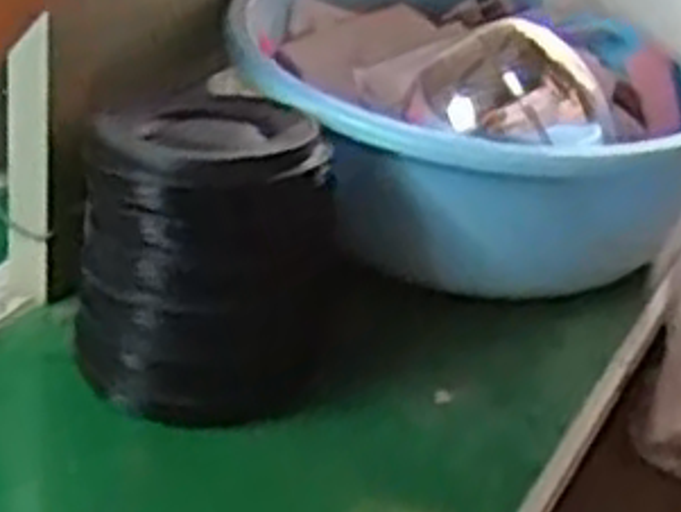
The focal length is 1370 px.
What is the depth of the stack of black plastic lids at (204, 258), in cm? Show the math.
Endpoints: (202, 90), (200, 427)
Physical size: about 19.7 cm
Size in pixels = sqrt((202 - 200)^2 + (427 - 90)^2) = 337 px
Distance = focal length * physical size / size in pixels = 1370 * 19.7 / 337 = 80.1 cm
